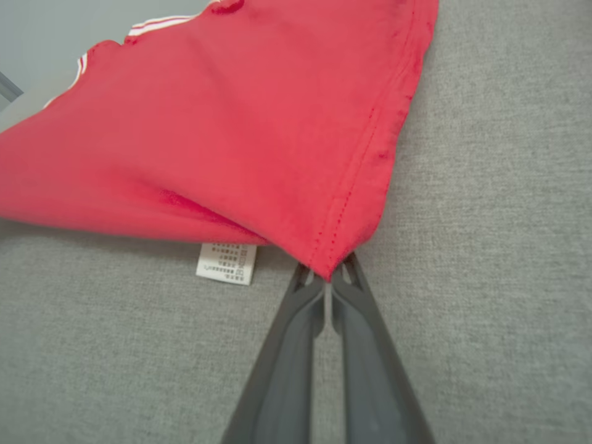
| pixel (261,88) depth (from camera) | 0.20m |
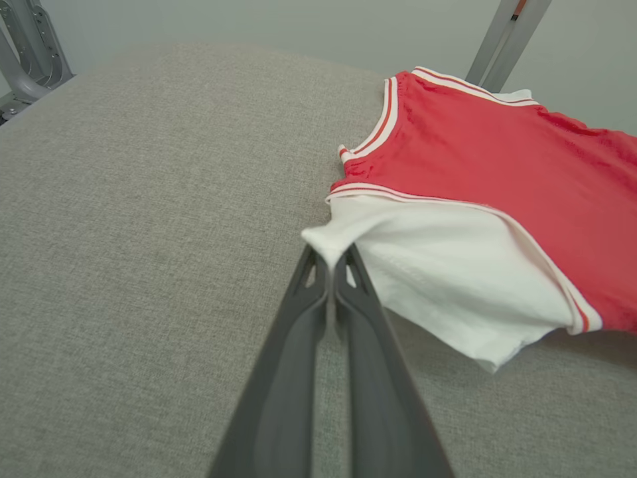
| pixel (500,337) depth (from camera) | 0.14m |
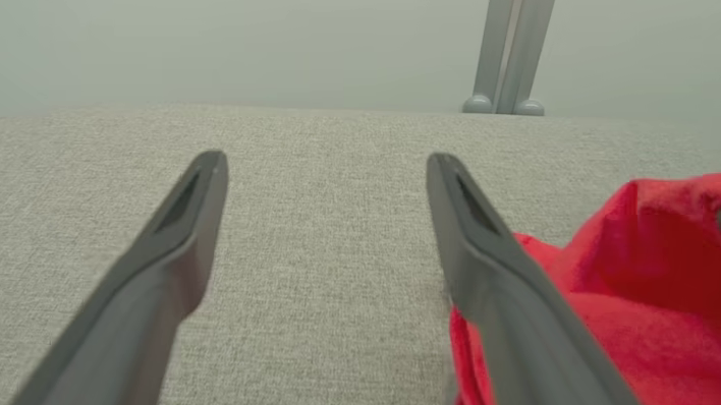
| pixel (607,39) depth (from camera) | 0.64m |
